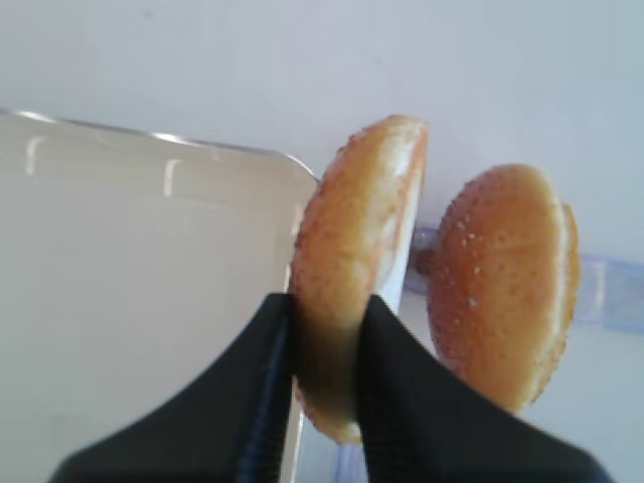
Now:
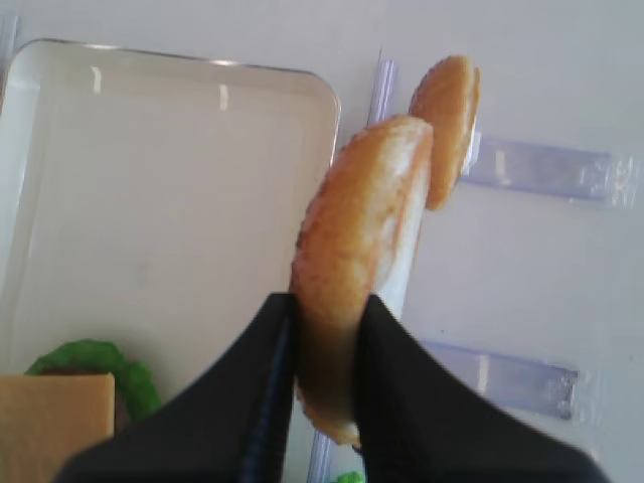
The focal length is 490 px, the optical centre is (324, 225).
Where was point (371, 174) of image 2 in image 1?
moved
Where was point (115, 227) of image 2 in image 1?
out of view
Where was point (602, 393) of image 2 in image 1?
out of view
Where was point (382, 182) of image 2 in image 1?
moved
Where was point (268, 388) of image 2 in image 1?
on the gripper
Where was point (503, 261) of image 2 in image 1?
[539, 409]
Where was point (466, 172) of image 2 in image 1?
hidden
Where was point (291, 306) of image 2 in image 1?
on the gripper
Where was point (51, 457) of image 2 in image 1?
out of view
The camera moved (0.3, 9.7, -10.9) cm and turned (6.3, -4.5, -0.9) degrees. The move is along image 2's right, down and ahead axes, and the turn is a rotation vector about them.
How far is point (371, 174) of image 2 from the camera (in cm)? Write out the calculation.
In image 1: it moved, so can't triangulate
Depth by eye ~ 11.4 cm
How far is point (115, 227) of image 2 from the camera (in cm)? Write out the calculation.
In image 1: out of view, so can't triangulate
Depth by eye ~ 37.4 cm
